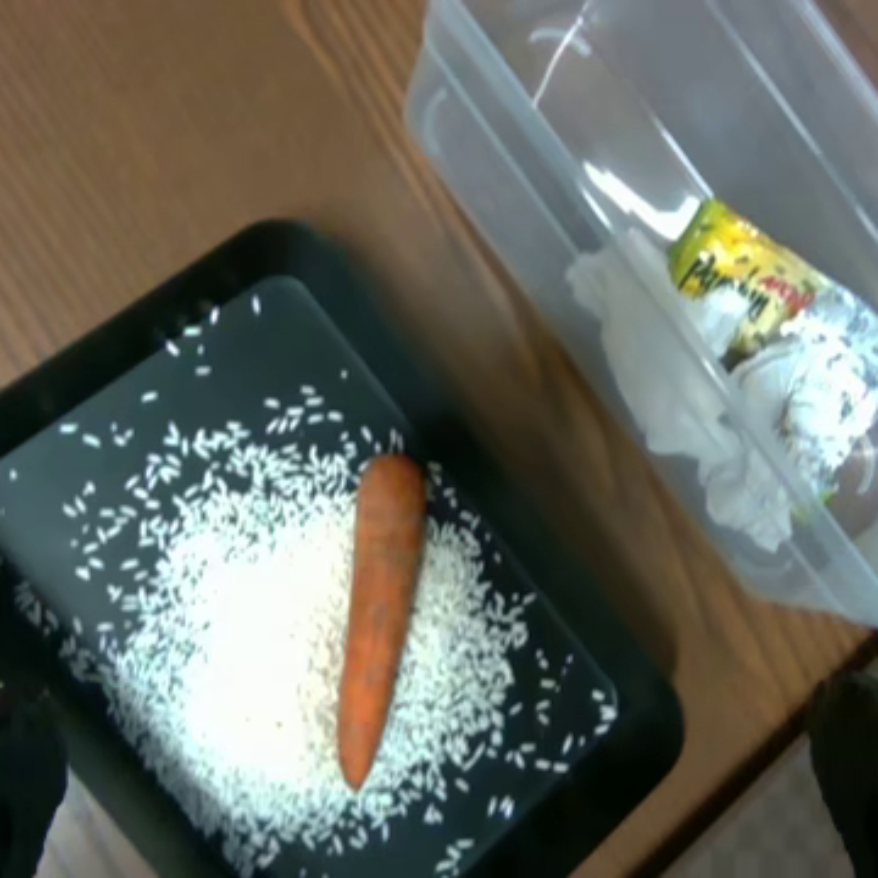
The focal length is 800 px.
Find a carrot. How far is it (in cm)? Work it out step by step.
Position in the image: (391, 496)
Edges: (367, 775), (396, 457)
Apparent size = sqrt((396 - 367)^2 + (775 - 457)^2) = 319 px
True size ≈ 12.6 cm
Depth = focal length * true size / apparent size = 800 * 12.6 / 319 = 31.6 cm
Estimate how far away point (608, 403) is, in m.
0.365
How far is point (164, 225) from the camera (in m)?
0.330
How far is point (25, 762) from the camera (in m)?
0.089
